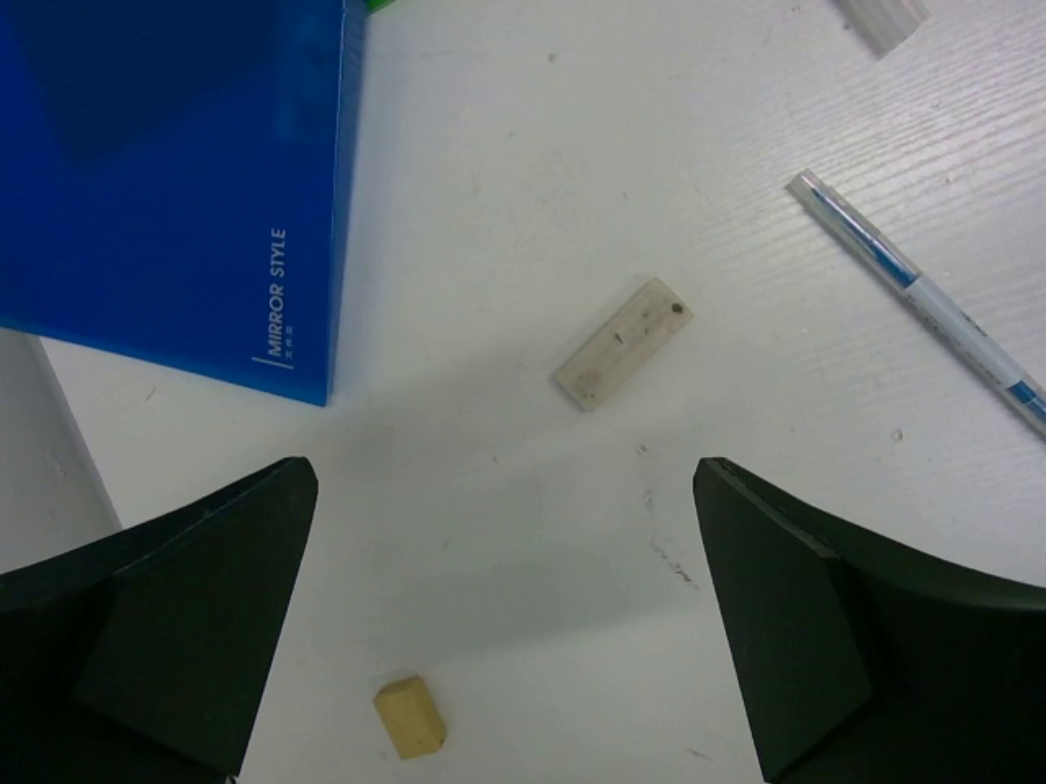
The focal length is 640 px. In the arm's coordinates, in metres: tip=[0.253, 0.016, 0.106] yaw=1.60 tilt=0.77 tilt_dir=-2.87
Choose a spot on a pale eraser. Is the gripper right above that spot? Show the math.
Pale eraser: pixel (656, 314)
Going straight down, the gripper lands at: (578, 403)
Error right in the image ≈ 0.030 m
Error up in the image ≈ 0.035 m
Image right, in the arm's axes = (cos(yaw), sin(yaw)) = (cos(1.60), sin(1.60)) = (-0.029, 1.000)
Image up, in the arm's axes = (-sin(yaw), cos(yaw)) = (-1.000, -0.029)
Move = error right × image right + error up × image up = 0.030 × (-0.029, 1.000) + 0.035 × (-1.000, -0.029) = (-0.036, 0.029) m
Target = tip + move = (0.253, 0.016) + (-0.036, 0.029) = (0.217, 0.045) m
Distance to move = √((-0.036)² + 0.029²) = 0.046 m
Lined up (within 0.02 m)? 0.046 ≥ 0.02, so no
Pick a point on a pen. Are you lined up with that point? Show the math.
Pen: pixel (826, 204)
Going straight down, the gripper lands at: (578, 403)
Error right in the image ≈ 0.088 m
Error up in the image ≈ 0.072 m
Image right, in the arm's axes = (cos(yaw), sin(yaw)) = (cos(1.60), sin(1.60)) = (-0.029, 1.000)
Image up, in the arm's axes = (-sin(yaw), cos(yaw)) = (-1.000, -0.029)
Move = error right × image right + error up × image up = 0.088 × (-0.029, 1.000) + 0.072 × (-1.000, -0.029) = (-0.075, 0.086) m
Target = tip + move = (0.253, 0.016) + (-0.075, 0.086) = (0.178, 0.102) m
Distance to move = √((-0.075)² + 0.086²) = 0.114 m
Lined up (within 0.02 m)? 0.114 ≥ 0.02, so no
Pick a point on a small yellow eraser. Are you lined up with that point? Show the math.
Small yellow eraser: pixel (404, 703)
Going straight down, the gripper lands at: (578, 403)
Error right in the image ≈ -0.078 m
Error up in the image ≈ -0.139 m
Image right, in the arm's axes = (cos(yaw), sin(yaw)) = (cos(1.60), sin(1.60)) = (-0.029, 1.000)
Image up, in the arm's axes = (-sin(yaw), cos(yaw)) = (-1.000, -0.029)
Move = error right × image right + error up × image up = -0.078 × (-0.029, 1.000) + (-0.139) × (-1.000, -0.029) = (0.141, -0.074) m
Target = tip + move = (0.253, 0.016) + (0.141, -0.074) = (0.394, -0.058) m
Distance to move = √(0.141² + (-0.074)²) = 0.159 m
Lined up (within 0.02 m)? 0.159 ≥ 0.02, so no
